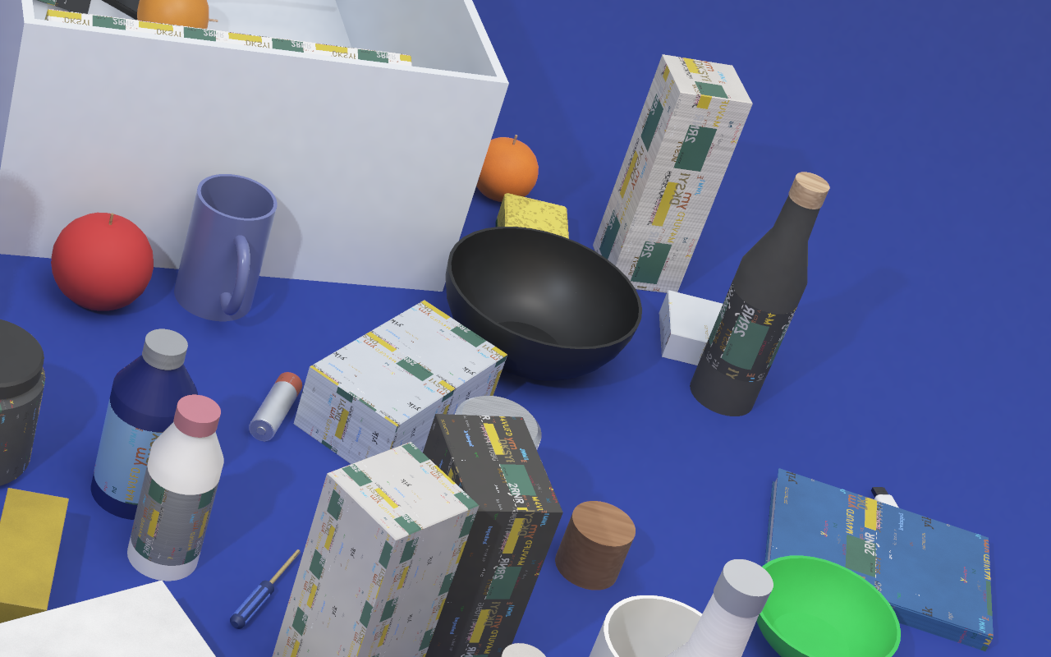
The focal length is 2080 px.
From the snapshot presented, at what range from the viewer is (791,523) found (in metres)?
1.71

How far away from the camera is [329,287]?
5.973ft

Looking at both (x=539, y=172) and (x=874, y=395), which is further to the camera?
(x=539, y=172)

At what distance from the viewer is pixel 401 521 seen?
1.29 m

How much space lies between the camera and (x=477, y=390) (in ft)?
5.57

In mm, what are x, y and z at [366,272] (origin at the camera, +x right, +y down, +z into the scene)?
(-140, -50, 1831)

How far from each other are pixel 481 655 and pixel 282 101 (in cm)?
51.0

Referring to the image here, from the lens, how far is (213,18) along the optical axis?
2.14 metres

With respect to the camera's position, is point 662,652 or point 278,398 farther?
point 278,398

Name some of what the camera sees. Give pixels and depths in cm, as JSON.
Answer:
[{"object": "block", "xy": [29, 551], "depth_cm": 140.4}, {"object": "book", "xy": [889, 555], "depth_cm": 171.1}]

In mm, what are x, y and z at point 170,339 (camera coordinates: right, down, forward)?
(-250, 8, 1464)

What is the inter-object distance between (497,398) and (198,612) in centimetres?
27.2

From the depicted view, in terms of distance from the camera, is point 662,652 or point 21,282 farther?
point 21,282

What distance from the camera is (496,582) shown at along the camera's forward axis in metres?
1.41

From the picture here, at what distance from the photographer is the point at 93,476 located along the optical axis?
1.52 metres

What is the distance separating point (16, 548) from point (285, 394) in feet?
1.00

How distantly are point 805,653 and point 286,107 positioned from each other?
0.61 m

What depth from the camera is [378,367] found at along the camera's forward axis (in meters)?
1.65
